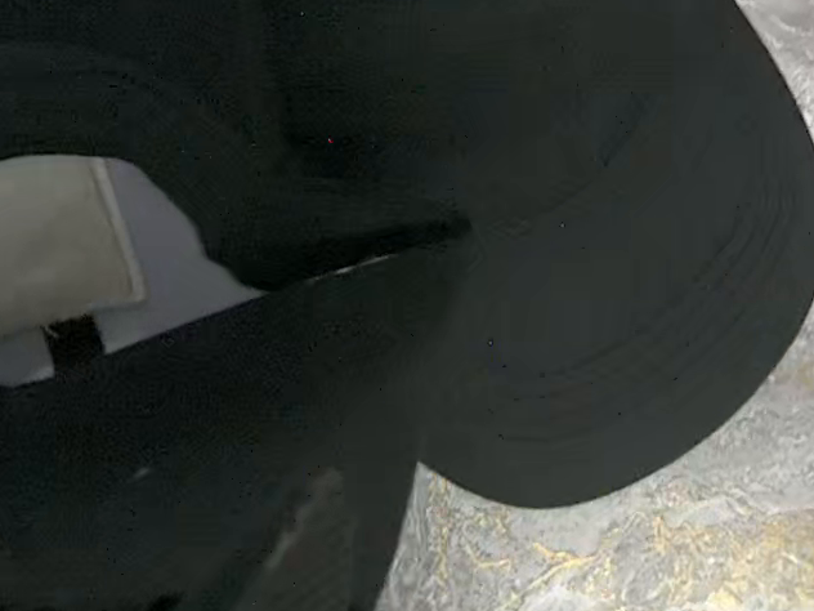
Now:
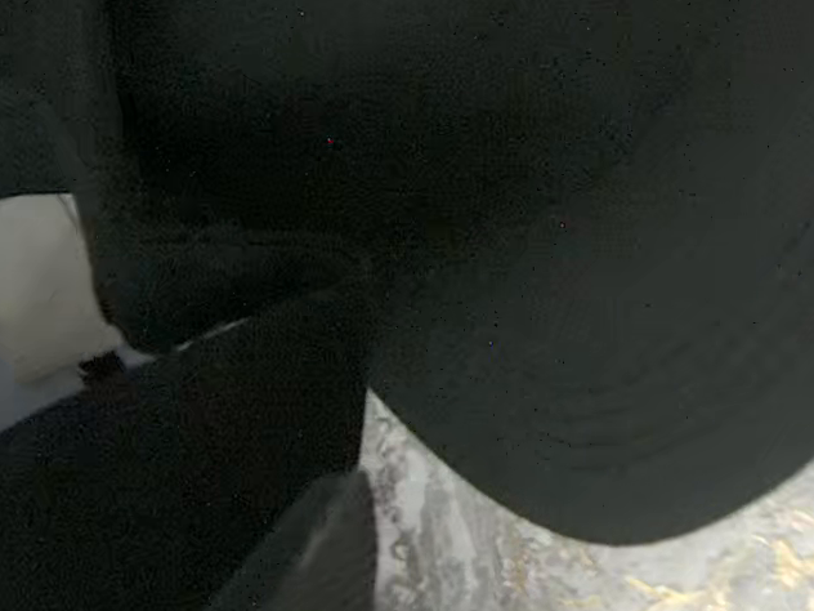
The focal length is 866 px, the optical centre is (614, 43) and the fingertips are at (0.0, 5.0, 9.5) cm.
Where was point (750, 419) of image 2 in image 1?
[653, 412]
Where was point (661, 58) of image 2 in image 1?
[619, 116]
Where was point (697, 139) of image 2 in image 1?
[635, 185]
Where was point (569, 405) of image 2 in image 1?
[516, 387]
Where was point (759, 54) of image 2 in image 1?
[683, 126]
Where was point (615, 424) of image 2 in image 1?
[550, 406]
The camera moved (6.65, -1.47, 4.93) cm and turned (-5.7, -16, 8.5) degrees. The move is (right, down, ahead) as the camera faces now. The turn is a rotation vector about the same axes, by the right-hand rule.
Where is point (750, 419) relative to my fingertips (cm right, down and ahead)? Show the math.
Match in image 1: (653, 412)
Lens distortion: small
Without the rotation = (653, 412) rotated by (5.7, 16, -8.5) degrees = (949, 305)
Parallax in x = 949 - 750 = 199 px
Pixels from centre = 949 - 614 = 335 px
Depth = (focal length * move right - pixels from centre * move ahead) / parallax = (866 * 6.65 - 335 * 4.93) / 199 = (5758.9 - 1651.55) / 199 = 4107.35 / 199 = 20.6 cm
Right of the camera: about 3.3 cm
Down from the camera: about 8.4 cm
From the fingertips = (right, down, depth) - fingertips = (3.3, 8.4, 20.6) - (0.0, 5.0, 9.5) = (3.3, 3.4, 11.1) cm
Between the fingers? no
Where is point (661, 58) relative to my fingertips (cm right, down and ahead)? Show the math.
Match in image 1: (619, 116)
Lens distortion: small
Without the rotation = (619, 116) rotated by (5.7, 16, -8.5) degrees = (871, 11)
Parallax in x = 871 - 661 = 210 px
Pixels from centre = 871 - 614 = 257 px
Depth = (focal length * move right - pixels from centre * move ahead) / parallax = (866 * 6.65 - 257 * 4.93) / 210 = (5758.9 - 1267.01) / 210 = 4491.89 / 210 = 21.4 cm
Right of the camera = (x - centre x) * depth / focal length = (661 - 614) * 21.4 / 866 = 1.2 cm
Down from the camera = (y - centre y) * depth / focal length = (58 - 43) * 21.4 / 866 = 0.4 cm
From the fingertips = (right, down, depth) - fingertips = (1.2, 0.4, 21.4) - (0.0, 5.0, 9.5) = (1.2, -4.6, 11.9) cm
Between the fingers? no
